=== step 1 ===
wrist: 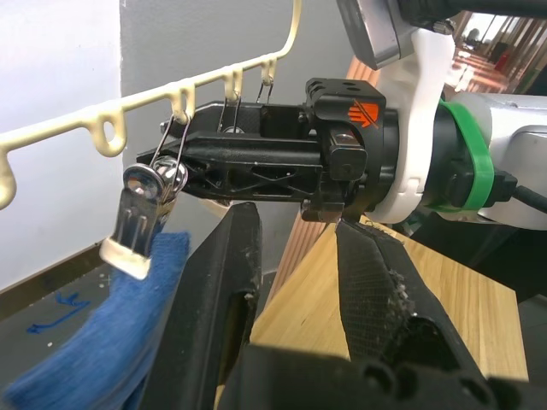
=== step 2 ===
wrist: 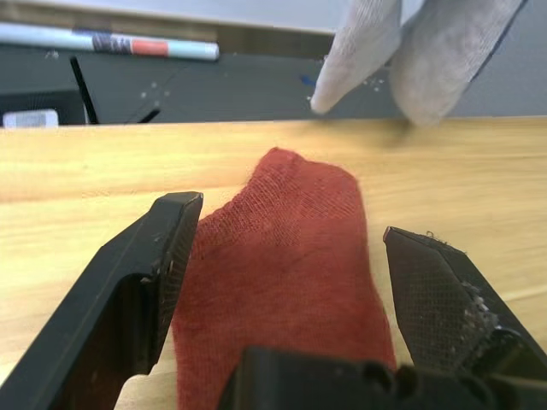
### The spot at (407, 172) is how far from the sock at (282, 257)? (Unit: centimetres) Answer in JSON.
{"estimate_cm": 10.1}

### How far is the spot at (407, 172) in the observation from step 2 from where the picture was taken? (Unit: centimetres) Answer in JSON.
{"estimate_cm": 19.0}

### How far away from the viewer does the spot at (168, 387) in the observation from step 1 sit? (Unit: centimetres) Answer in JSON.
{"estimate_cm": 5.0}

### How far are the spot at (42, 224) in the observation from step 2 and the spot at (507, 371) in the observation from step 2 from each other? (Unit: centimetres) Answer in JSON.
{"estimate_cm": 15.7}

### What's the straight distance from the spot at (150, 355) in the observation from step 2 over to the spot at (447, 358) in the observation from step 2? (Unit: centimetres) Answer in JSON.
{"estimate_cm": 6.2}

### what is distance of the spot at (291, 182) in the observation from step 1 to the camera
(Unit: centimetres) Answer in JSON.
{"estimate_cm": 12.7}

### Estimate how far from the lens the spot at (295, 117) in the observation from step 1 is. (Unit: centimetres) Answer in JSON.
{"estimate_cm": 14.2}

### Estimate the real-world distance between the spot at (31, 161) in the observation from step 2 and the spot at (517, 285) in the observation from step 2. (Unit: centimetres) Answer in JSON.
{"estimate_cm": 23.8}

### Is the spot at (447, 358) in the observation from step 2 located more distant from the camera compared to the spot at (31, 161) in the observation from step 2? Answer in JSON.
{"estimate": false}

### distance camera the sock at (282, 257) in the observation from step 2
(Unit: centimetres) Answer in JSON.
{"estimate_cm": 13.3}

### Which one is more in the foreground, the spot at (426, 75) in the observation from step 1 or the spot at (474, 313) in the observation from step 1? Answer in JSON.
{"estimate": "spot at (426, 75) in the observation from step 1"}

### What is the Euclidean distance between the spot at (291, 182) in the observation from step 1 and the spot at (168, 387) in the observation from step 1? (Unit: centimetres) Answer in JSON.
{"estimate_cm": 8.8}

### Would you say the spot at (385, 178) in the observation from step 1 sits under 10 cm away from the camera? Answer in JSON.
{"estimate": false}

